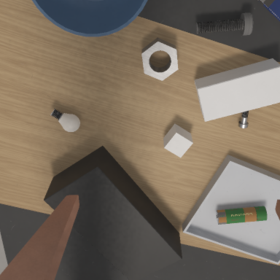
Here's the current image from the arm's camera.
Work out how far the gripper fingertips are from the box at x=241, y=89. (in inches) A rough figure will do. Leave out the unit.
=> 10
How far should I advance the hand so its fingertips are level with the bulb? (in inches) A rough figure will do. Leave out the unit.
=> 10
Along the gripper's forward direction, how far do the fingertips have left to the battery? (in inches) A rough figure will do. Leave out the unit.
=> 10
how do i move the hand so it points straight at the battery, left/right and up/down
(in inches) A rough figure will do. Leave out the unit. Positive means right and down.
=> +4, +8
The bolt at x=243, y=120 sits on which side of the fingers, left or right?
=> right
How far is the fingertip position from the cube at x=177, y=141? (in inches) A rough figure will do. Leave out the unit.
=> 10
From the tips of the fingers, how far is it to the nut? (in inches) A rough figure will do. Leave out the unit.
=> 10
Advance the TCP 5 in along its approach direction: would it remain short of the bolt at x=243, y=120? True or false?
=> true
